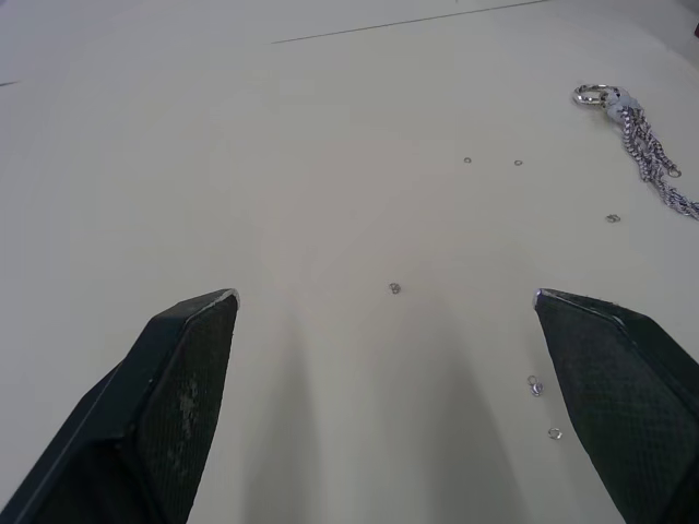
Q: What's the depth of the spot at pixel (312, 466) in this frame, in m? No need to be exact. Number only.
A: 0.11
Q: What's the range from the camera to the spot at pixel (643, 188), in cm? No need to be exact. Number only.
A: 17
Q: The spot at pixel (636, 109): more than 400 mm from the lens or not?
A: No
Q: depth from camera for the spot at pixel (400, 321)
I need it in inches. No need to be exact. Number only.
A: 5
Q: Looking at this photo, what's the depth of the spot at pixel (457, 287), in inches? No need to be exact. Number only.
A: 6
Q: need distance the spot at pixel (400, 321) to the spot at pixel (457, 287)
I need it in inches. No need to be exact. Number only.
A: 1
